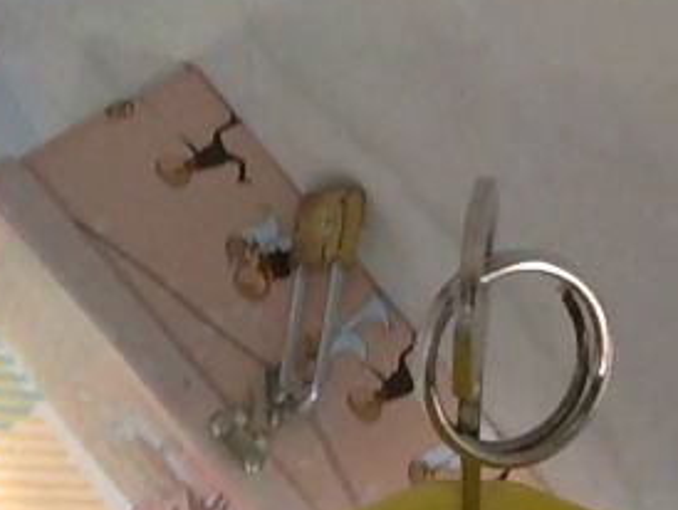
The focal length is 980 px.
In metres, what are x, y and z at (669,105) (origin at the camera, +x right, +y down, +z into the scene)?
(0.073, -0.033, 0.206)

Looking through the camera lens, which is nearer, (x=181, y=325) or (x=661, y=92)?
(x=661, y=92)

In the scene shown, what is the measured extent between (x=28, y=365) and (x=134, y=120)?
0.505ft

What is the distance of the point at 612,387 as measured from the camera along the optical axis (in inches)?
11.33

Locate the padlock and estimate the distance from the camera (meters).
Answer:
(327, 226), 0.323 meters

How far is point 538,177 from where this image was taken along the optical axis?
25.5 centimetres

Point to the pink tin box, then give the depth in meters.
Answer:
(122, 276), 0.329 meters

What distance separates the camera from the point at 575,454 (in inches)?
12.91

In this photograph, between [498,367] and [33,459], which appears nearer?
[498,367]

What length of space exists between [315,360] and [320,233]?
4.5 centimetres

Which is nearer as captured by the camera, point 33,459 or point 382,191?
point 382,191

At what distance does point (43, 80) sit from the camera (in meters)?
0.49

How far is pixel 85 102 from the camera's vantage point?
46.9 cm

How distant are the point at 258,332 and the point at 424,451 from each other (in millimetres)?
71

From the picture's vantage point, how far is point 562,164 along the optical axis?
24.4cm

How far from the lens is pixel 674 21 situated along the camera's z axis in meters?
0.19

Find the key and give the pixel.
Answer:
[476, 313]

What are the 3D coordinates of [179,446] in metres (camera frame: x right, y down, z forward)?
(-0.052, 0.064, 0.342)

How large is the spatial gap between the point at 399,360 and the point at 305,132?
0.289 feet

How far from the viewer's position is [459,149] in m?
0.27
